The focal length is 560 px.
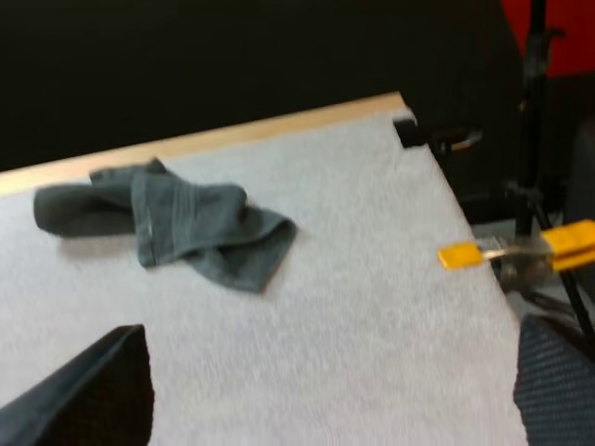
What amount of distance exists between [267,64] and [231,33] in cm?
8.1

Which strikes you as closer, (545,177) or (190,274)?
(190,274)

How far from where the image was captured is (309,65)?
1.014 metres

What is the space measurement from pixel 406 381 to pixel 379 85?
732 millimetres

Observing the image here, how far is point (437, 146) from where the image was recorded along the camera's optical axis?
0.632 m

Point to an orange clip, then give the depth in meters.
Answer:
[516, 245], 0.489 meters

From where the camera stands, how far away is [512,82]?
104.9 cm

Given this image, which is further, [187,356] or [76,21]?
[76,21]

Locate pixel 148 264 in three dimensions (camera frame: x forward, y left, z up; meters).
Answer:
(0.540, 0.148, -0.031)

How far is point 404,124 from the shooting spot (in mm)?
647

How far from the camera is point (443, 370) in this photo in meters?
0.406

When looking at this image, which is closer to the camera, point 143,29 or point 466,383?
point 466,383

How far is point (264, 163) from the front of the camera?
2.097 ft

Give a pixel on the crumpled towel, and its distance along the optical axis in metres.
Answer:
[178, 224], 0.553 metres

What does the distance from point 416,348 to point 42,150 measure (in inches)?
31.95

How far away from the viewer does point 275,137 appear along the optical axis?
0.676m

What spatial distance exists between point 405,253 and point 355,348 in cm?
10.9

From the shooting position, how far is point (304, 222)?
55.2cm

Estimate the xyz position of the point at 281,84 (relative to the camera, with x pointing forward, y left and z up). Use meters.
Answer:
(1.016, 0.041, 0.265)
